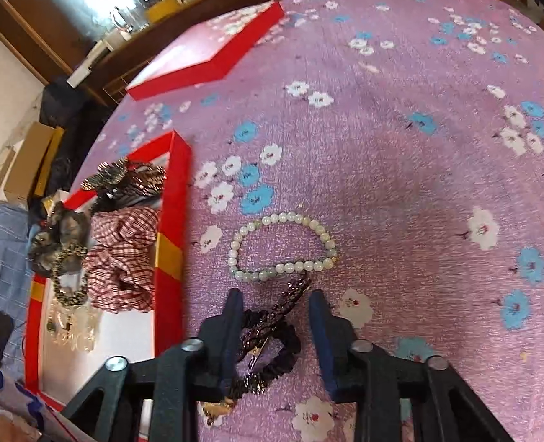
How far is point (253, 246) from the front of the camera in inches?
6.55

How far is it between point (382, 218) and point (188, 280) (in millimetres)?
136

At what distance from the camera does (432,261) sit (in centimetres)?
11.9

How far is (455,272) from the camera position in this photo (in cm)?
11.1

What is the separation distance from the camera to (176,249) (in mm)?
177

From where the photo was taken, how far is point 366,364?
0.065 meters

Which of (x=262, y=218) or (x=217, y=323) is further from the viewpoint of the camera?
(x=262, y=218)

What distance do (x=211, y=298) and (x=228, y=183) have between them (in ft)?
0.297

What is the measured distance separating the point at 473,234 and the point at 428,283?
0.042 m

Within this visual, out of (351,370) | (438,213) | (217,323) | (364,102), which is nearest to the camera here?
(351,370)

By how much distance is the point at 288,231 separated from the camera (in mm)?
162

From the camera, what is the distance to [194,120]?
10.75 inches

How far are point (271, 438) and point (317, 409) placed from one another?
0.109 ft

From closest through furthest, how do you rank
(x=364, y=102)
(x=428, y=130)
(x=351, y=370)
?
(x=351, y=370), (x=428, y=130), (x=364, y=102)

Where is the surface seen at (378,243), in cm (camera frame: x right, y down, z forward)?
(6.0, 1.3, 13.6)

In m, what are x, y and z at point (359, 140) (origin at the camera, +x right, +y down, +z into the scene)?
(0.064, -0.059, 0.174)

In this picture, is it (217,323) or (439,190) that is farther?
(439,190)

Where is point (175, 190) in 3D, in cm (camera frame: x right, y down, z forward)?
(-7.8, -2.5, 19.8)

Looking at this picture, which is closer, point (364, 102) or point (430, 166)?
point (430, 166)

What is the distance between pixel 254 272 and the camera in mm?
157

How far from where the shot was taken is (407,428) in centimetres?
8.3

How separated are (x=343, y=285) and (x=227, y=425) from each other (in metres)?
0.110

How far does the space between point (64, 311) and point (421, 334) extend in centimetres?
32.7
